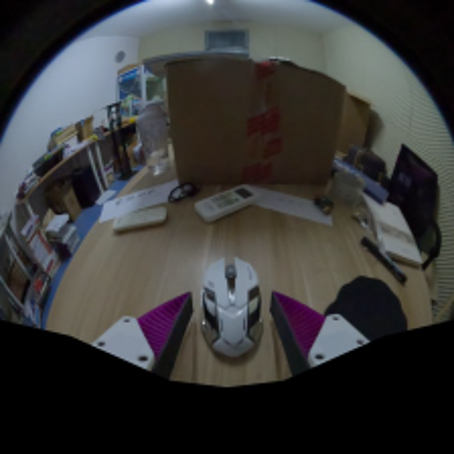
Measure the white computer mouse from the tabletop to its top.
about 41 mm
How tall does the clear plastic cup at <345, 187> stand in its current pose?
about 49 mm
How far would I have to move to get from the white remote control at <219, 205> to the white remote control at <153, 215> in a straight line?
about 132 mm
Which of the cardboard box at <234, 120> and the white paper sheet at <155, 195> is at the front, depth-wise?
the cardboard box
